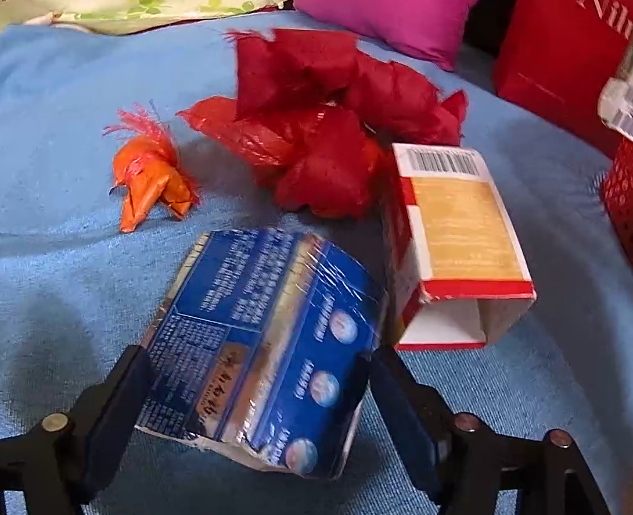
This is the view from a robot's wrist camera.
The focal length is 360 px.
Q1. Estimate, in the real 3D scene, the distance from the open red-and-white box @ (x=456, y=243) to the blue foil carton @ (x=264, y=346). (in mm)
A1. 74 millimeters

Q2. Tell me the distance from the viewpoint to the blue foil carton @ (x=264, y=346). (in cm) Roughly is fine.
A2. 10 centimeters

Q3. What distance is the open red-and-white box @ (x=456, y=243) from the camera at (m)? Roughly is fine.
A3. 0.12 meters

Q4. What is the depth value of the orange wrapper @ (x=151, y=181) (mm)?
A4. 168 millimeters

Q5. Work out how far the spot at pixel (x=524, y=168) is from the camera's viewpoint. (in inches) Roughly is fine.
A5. 10 inches

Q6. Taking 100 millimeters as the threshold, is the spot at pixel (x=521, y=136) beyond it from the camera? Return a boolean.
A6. true

